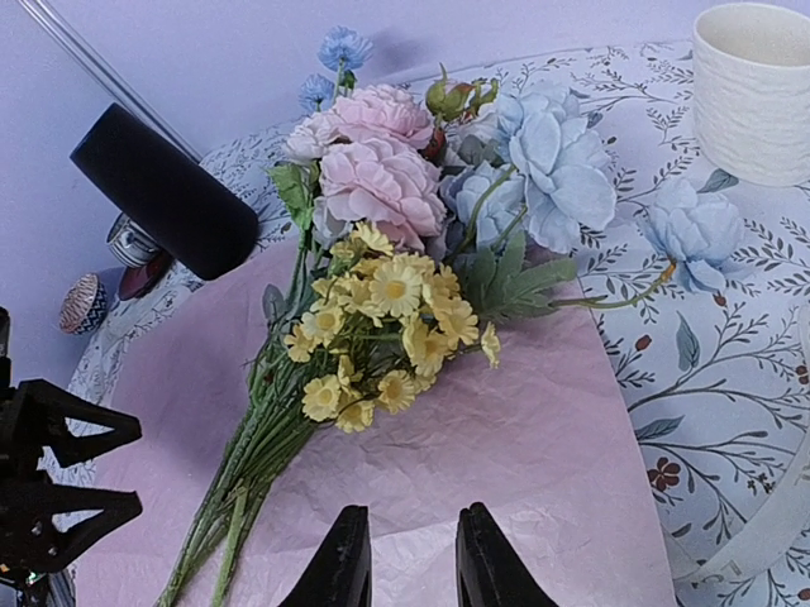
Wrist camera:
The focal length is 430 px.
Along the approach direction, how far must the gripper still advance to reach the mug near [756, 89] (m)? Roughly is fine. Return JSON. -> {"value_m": 0.12}
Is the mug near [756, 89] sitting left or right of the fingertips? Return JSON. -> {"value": "right"}
